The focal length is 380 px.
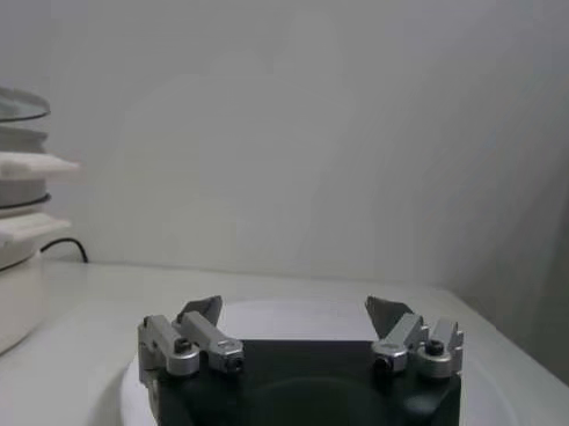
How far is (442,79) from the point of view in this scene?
636mm

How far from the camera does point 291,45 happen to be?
0.627m

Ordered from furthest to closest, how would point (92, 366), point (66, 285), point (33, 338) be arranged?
point (66, 285) > point (33, 338) > point (92, 366)

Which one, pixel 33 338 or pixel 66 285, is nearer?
pixel 33 338

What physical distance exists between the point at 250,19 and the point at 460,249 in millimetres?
538

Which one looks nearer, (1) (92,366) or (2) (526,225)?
(1) (92,366)

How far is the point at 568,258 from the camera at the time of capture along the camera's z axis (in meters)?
0.690

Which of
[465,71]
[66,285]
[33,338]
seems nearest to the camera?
[33,338]

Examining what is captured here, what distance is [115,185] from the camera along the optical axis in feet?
2.178

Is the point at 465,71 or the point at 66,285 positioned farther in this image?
the point at 465,71

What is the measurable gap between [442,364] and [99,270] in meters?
0.632

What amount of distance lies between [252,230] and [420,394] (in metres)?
0.557

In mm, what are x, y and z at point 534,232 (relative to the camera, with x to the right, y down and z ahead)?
(447, 34, 681)

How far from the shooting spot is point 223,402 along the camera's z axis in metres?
0.122

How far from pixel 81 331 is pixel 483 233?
0.649 m

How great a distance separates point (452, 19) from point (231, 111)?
0.393 meters

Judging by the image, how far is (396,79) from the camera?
0.637 meters

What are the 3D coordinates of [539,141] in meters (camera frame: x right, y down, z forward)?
(0.438, -0.122, 0.655)

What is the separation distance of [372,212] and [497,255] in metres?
0.243

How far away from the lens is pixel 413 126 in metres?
0.650

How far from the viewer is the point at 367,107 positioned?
0.643 m

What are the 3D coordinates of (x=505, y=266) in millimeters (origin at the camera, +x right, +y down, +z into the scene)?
(401, 98, 691)

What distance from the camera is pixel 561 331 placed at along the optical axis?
71.2 centimetres
